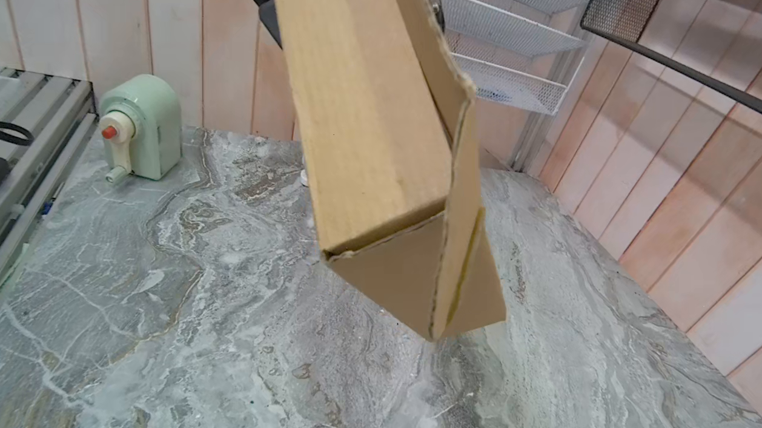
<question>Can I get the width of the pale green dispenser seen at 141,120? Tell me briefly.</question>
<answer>The physical width of the pale green dispenser seen at 141,120 comes out to 82 mm.</answer>
